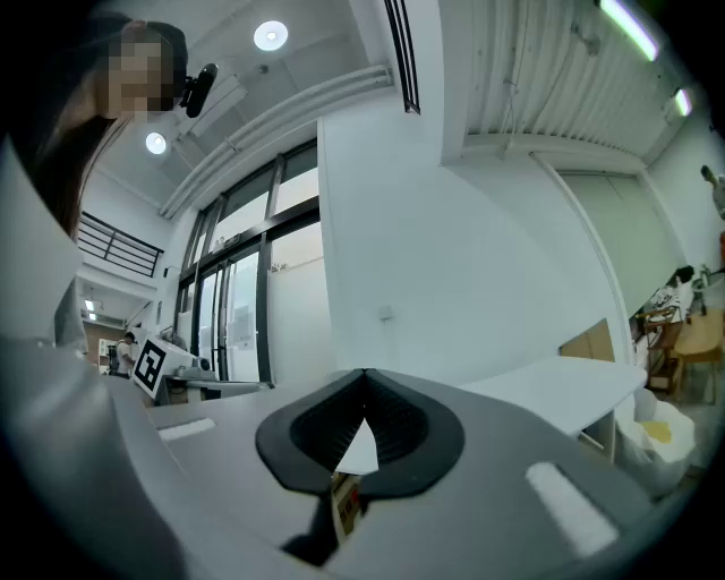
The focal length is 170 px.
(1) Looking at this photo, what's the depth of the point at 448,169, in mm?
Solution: 1256
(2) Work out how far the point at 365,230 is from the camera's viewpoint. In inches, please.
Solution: 50.1
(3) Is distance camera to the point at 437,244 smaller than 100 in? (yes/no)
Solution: Yes
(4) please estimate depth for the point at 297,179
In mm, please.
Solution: 2343
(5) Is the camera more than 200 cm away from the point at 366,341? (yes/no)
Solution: No
